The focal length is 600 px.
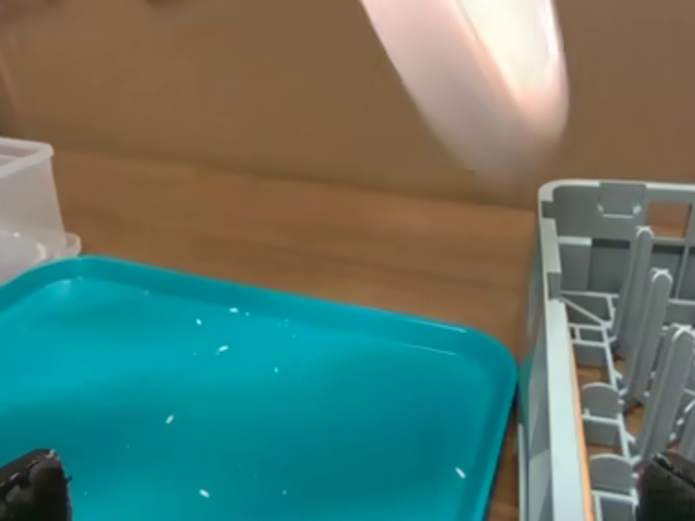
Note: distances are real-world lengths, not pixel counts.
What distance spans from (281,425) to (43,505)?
10.63 inches

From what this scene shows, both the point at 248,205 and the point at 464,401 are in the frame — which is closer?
the point at 464,401

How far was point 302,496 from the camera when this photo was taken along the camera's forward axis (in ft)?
1.002

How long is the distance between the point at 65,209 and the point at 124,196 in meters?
0.065

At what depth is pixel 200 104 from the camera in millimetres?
743

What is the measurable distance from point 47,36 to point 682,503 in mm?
930

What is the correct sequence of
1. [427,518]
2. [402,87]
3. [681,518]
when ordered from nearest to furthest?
[681,518] → [427,518] → [402,87]

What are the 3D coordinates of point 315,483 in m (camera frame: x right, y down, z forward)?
(-0.017, 0.116, 0.312)

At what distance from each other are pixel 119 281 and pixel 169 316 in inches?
3.14

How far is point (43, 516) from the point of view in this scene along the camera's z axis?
0.088 meters

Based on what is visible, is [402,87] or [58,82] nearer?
[402,87]

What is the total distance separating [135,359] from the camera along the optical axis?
41.5 cm

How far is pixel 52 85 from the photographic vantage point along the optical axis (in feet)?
2.807

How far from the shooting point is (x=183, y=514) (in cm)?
29.9

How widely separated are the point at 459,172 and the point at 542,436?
426mm

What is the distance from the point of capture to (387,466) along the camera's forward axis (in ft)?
1.051

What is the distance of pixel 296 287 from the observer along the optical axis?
1.623 ft

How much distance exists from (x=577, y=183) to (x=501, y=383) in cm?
14.5

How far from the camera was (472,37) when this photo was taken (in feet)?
0.614

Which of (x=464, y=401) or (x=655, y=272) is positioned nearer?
(x=655, y=272)

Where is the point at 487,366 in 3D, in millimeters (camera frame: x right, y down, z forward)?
(89, 68, 383)

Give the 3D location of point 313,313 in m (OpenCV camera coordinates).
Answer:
(-0.025, 0.039, 0.444)

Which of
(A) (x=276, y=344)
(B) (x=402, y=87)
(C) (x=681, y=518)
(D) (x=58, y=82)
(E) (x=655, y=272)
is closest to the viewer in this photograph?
(C) (x=681, y=518)
